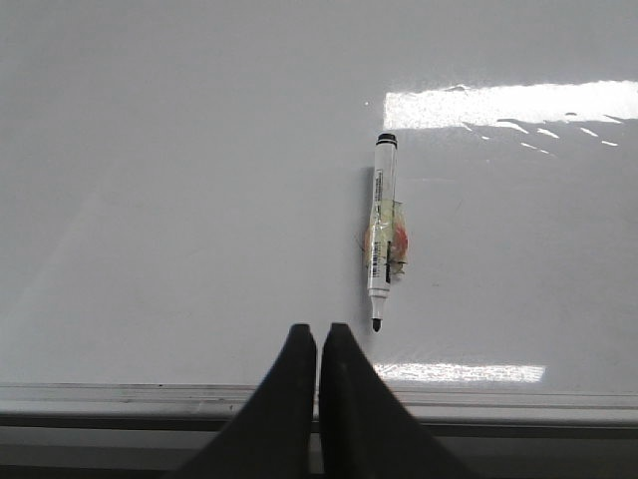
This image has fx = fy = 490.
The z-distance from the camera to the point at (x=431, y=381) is 31.8cm.
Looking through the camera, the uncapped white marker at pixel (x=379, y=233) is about 33.2cm away.
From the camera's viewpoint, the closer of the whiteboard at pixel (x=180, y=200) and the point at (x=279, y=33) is the whiteboard at pixel (x=180, y=200).
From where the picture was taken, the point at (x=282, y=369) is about 9.1cm away.
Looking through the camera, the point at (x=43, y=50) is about 42.3cm away.
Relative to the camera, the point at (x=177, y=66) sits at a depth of 41.3cm.
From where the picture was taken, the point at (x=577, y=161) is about 37.1cm away.
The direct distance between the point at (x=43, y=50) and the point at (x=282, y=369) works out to 43.8cm.
